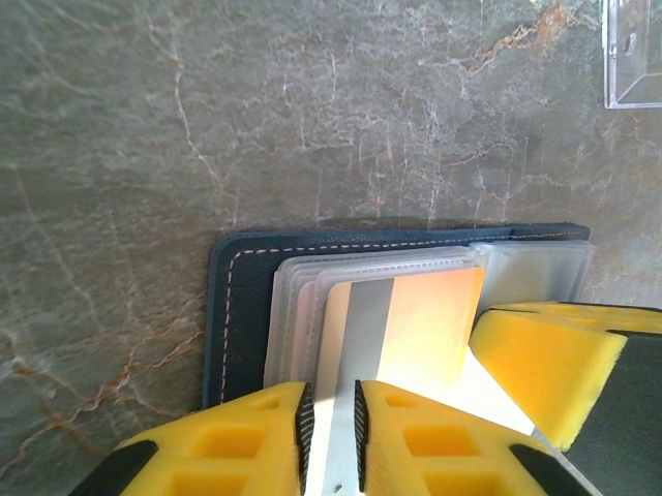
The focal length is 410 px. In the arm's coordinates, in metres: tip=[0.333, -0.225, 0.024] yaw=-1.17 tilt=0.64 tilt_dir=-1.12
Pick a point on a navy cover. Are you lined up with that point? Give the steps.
Navy cover: pixel (233, 311)
Going straight down, the gripper lands at: (327, 395)
Gap right in the picture ≈ -0.016 m
Gap up in the picture ≈ 0.025 m
Picture right, in the arm's axes = (cos(yaw), sin(yaw)) = (cos(-1.17), sin(-1.17)) = (0.390, -0.921)
Picture up, in the arm's axes = (-sin(yaw), cos(yaw)) = (0.921, 0.390)
Move = gap right · picture right + gap up · picture up = -0.016 · (0.390, -0.921) + 0.025 · (0.921, 0.390) = (0.017, 0.024) m
Goal = tip + move = (0.333, -0.225) + (0.017, 0.024) = (0.350, -0.201) m
Distance to move = √(0.017² + 0.024²) = 0.029 m
Lined up (within 0.02 m)? 0.029 ≥ 0.02, so no
